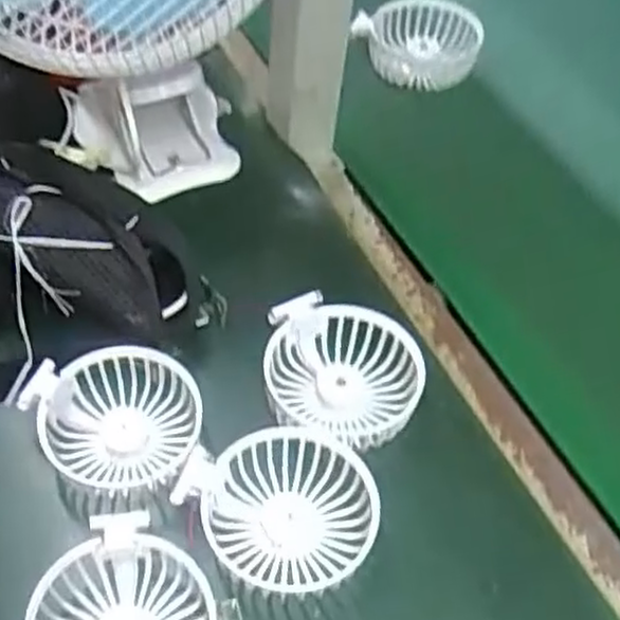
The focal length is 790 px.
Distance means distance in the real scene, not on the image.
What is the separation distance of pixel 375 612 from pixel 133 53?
1.093 ft

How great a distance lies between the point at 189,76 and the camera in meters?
0.541

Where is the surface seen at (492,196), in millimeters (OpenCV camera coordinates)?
(144, -88, 669)

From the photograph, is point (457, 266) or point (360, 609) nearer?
point (360, 609)

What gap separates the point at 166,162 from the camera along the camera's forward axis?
0.582 m

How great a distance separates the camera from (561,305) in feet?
2.040

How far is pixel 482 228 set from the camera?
0.668 meters

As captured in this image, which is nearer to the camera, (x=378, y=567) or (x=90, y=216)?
(x=378, y=567)

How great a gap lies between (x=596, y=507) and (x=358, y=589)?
0.145 meters

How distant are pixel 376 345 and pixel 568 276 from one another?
0.720 ft

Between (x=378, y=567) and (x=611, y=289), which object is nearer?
(x=378, y=567)

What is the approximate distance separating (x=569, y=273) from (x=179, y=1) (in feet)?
1.169

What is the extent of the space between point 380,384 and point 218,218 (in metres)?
0.187

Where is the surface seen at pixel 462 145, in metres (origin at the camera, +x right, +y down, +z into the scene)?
(0.121, -0.131, 0.678)

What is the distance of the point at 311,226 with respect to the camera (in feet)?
1.811

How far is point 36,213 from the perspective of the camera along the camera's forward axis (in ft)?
1.457

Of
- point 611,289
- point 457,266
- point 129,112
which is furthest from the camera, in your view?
point 457,266

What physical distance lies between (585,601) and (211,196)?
0.358m

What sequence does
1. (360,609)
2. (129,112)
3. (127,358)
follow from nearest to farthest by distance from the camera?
(360,609), (127,358), (129,112)

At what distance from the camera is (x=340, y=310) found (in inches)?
18.78

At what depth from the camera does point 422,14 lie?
2.299ft

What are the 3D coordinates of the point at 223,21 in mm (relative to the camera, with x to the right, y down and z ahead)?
(-51, -164, 472)

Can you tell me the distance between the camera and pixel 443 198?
68.4cm
